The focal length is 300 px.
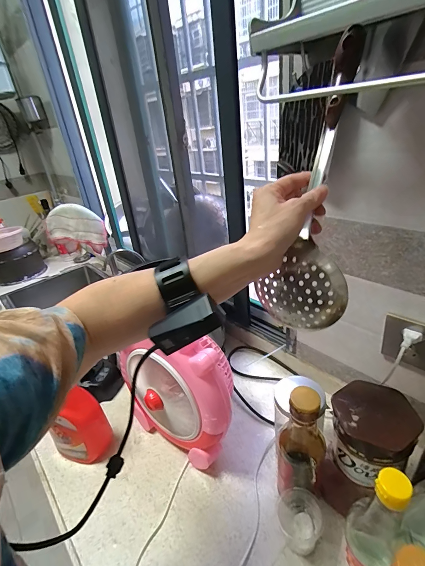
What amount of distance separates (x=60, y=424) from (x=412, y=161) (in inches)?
27.92

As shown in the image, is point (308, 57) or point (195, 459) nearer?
point (308, 57)

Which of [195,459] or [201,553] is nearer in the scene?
[201,553]

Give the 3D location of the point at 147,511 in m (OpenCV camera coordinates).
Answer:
(-0.111, 0.391, 0.519)

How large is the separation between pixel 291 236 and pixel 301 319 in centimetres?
11.2

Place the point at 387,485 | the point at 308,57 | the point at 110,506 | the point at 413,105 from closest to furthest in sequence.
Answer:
the point at 387,485 → the point at 413,105 → the point at 308,57 → the point at 110,506

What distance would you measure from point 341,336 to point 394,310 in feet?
0.452

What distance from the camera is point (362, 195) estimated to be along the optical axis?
1.540 ft

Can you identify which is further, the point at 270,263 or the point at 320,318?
the point at 320,318

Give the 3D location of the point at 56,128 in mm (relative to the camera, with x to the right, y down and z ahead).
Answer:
(-654, -650, 1271)

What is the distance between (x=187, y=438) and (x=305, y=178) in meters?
0.472

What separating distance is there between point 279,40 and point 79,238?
92.0 cm

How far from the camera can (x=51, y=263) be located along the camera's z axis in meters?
1.563

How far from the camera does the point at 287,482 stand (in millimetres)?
467

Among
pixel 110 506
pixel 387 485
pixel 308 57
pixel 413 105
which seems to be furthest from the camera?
pixel 110 506

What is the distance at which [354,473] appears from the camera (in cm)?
43.3

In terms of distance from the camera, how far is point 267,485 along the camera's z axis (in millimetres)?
528

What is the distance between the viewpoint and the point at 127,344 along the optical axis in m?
0.322

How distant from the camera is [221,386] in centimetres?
47.9

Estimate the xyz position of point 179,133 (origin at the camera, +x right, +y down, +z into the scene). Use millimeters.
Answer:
(-83, -376, 762)

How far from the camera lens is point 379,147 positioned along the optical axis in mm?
426

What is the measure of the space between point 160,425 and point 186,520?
0.156m

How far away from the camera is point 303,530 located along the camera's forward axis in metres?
0.450
